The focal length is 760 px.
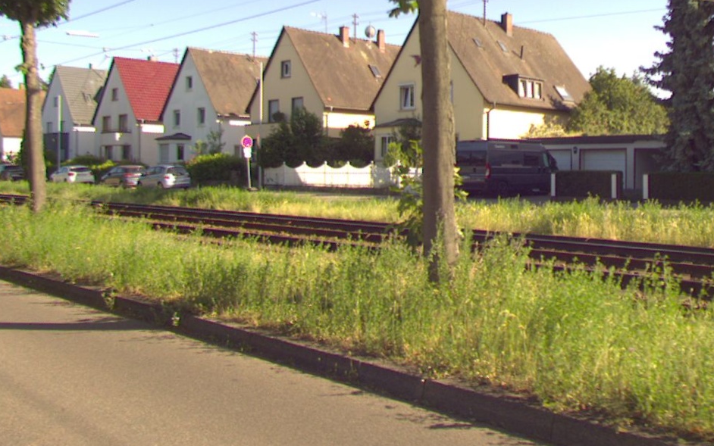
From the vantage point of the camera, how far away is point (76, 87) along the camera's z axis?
84.0 m

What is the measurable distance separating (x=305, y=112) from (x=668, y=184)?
3032 centimetres

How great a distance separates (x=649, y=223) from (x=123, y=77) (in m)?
65.9

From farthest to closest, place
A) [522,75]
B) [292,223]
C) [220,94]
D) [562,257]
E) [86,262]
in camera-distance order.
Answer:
[220,94]
[522,75]
[292,223]
[562,257]
[86,262]

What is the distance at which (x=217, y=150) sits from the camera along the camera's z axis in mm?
51668

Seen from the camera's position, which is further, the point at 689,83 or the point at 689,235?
the point at 689,83

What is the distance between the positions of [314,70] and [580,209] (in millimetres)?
38096

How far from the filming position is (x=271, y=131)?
51.9m

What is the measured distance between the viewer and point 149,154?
234 feet

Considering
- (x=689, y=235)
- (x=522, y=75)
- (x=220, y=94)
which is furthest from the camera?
(x=220, y=94)

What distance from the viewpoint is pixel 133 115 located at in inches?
2769

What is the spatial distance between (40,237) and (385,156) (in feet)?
105

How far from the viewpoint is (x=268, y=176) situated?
4367 cm

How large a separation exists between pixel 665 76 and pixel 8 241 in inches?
832

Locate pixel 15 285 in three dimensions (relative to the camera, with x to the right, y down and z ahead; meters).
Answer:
(-4.01, 0.70, 9.93)

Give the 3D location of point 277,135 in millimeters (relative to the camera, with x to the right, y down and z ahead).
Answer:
(-4334, -4862, 43788)

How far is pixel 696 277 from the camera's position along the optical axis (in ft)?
31.9

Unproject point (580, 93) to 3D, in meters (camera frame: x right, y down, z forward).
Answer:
(14.05, -7.92, 45.87)

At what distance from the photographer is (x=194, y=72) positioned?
2444 inches

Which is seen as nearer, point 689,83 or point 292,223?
point 292,223

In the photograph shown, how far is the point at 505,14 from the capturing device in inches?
1789

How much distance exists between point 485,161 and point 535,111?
1203 centimetres

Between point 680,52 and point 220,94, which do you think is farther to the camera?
point 220,94
